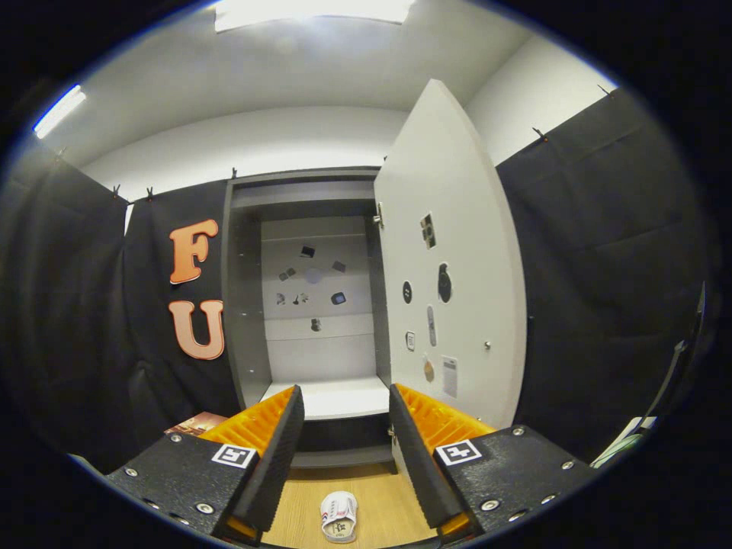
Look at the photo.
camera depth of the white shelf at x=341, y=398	22 inches
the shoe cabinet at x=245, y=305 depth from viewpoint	22 inches
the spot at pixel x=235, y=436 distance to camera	3 inches
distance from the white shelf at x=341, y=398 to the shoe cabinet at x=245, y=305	14 inches
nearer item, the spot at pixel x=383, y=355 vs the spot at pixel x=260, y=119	the spot at pixel x=383, y=355
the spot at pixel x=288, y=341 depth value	28 inches
